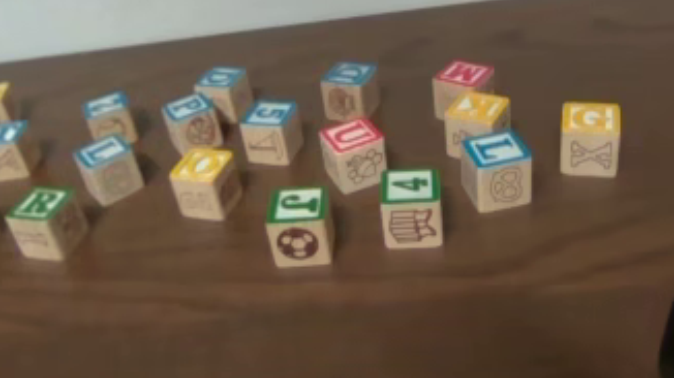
Query: Suppose someone rolled the yellow-faced cube located at (x=590, y=118) directly at the blue-lettered cube located at (x=273, y=129). Would it head toward the right or left of the photo?
Result: left
Query: After rotating the image 360 degrees, does the blue-lettered cube located at (x=273, y=129) appear to the left of the yellow-faced cube located at (x=590, y=118)?
Result: yes
